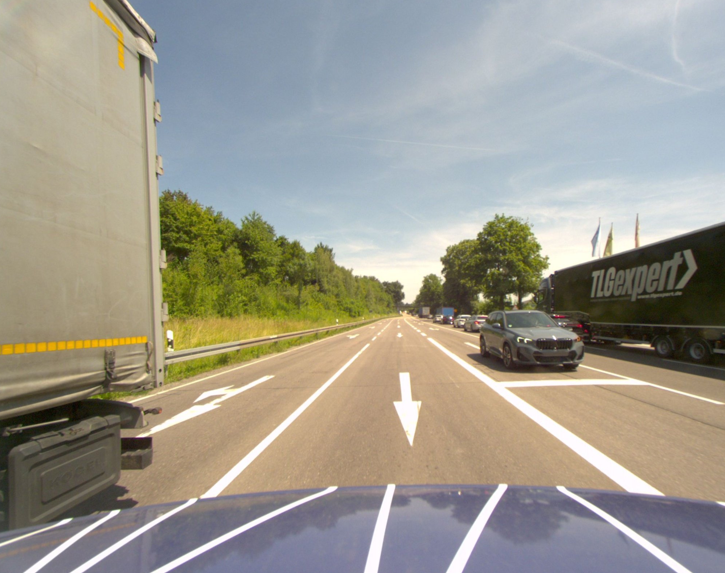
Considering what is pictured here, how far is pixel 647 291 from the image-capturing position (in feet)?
36.5

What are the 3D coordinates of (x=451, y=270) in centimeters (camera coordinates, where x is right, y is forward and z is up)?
(2004, 7265, 342)

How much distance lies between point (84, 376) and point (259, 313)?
39139 millimetres

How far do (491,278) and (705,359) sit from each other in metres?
39.2

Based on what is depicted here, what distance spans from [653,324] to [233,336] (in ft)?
63.0

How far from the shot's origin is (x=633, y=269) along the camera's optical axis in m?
11.9

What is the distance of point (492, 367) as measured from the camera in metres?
9.49

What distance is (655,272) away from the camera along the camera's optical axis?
10.7m

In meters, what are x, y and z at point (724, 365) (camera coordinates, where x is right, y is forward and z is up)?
(10.07, 8.15, -2.16)

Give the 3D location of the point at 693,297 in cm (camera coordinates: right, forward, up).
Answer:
(1000, 912, -29)

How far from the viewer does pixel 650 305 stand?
1078 cm

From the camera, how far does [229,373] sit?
10732 mm

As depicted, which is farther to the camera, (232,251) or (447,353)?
(232,251)

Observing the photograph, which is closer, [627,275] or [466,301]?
[627,275]

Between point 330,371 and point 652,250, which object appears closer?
point 330,371

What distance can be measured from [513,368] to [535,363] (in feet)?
1.92

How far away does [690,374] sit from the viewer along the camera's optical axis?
25.5ft

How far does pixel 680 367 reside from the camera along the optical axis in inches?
350

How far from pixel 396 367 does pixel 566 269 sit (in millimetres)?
12683

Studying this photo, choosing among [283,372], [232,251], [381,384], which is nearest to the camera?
[381,384]

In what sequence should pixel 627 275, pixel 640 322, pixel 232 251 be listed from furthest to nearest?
pixel 232 251 → pixel 627 275 → pixel 640 322

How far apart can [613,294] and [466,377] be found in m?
9.46

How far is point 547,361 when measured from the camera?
24.7ft
